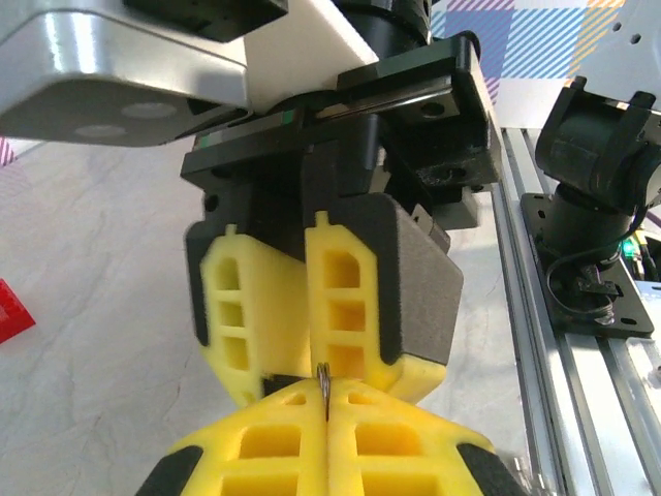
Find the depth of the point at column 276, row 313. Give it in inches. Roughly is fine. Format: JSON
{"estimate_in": 5}
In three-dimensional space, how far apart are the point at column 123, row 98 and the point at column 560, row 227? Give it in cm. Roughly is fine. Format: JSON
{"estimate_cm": 37}
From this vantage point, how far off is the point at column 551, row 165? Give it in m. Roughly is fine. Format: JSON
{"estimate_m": 0.32}
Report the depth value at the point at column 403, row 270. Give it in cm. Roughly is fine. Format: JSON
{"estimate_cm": 9}
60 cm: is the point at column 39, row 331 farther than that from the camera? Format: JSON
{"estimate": false}
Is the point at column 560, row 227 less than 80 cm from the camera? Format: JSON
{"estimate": true}
